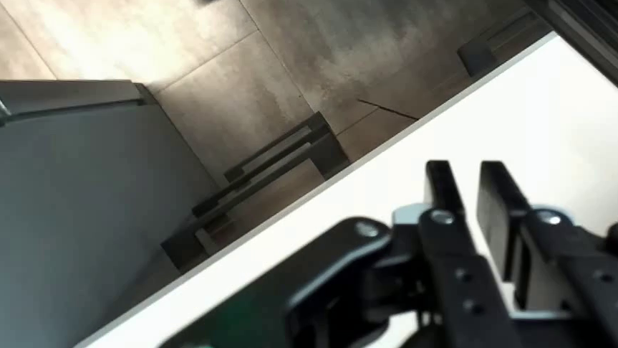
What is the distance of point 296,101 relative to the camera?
1.312 m

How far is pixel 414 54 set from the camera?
1.292 metres

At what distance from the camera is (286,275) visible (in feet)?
0.352

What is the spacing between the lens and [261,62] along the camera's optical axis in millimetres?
1299

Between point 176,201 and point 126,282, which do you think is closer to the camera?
point 126,282

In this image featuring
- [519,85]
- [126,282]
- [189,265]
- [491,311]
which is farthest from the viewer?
[126,282]

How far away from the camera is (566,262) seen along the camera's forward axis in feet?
0.323

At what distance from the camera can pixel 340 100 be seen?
1311mm

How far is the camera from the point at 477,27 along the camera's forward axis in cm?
128.1

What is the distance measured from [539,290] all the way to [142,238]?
29.21 inches

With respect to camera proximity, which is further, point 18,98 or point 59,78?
point 59,78

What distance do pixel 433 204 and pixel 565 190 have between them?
0.395 m

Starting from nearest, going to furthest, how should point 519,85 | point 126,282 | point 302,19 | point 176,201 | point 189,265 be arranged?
point 519,85
point 189,265
point 126,282
point 176,201
point 302,19

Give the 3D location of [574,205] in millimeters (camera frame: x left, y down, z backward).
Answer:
(-253, 31, -479)

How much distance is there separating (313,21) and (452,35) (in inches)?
13.94

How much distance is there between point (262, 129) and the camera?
1322 millimetres

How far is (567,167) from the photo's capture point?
0.474 metres

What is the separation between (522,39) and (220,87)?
2.838 feet

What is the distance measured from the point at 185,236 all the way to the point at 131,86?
724 mm

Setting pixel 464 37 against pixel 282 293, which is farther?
pixel 464 37

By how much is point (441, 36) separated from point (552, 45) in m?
0.868

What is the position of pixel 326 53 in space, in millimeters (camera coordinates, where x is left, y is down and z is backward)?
(-45, -300, -1294)

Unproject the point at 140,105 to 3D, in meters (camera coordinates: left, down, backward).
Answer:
(0.362, -0.150, -1.182)
